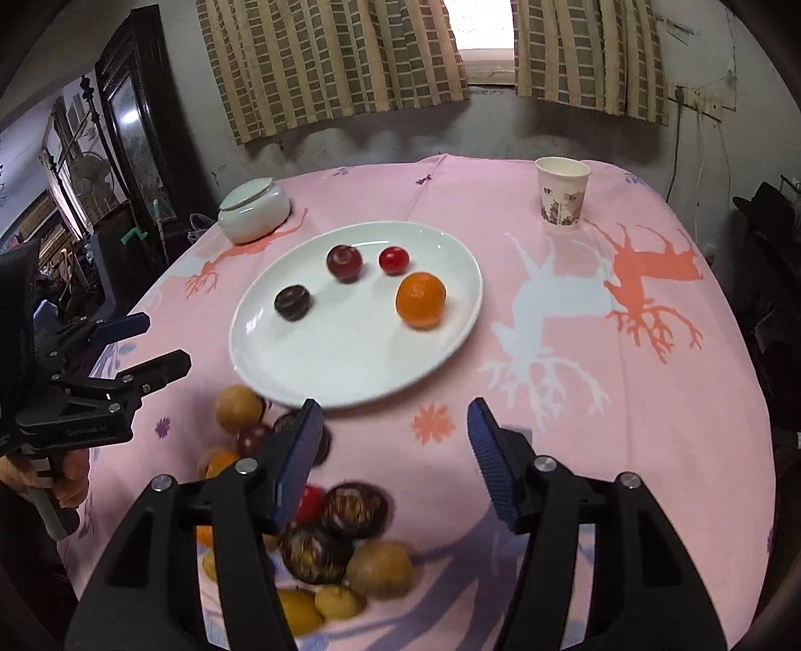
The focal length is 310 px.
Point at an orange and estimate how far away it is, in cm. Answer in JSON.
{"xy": [421, 292], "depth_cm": 25.2}
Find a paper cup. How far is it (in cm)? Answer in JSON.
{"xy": [563, 177], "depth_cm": 28.2}
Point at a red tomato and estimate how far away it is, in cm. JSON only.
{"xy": [310, 512], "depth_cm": 17.0}
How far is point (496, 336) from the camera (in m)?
0.261
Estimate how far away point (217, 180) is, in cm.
125.9
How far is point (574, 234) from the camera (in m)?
0.327
